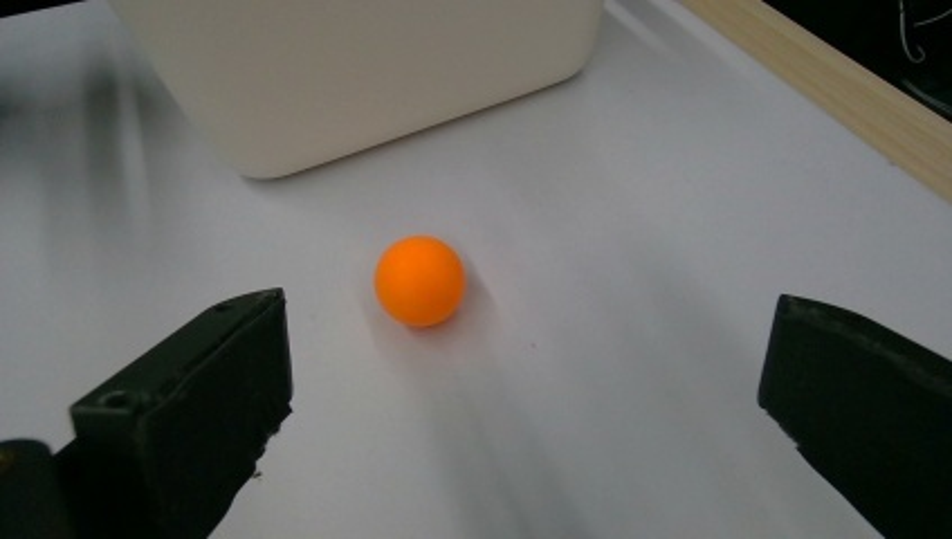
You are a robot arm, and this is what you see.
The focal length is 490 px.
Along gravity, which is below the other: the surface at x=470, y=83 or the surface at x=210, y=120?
the surface at x=470, y=83
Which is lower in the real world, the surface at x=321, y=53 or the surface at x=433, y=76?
the surface at x=433, y=76
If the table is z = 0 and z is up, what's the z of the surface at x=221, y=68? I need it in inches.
3.1 in
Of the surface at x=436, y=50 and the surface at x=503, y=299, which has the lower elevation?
the surface at x=503, y=299
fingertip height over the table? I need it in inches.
4.2 in
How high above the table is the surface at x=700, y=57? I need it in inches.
0.0 in
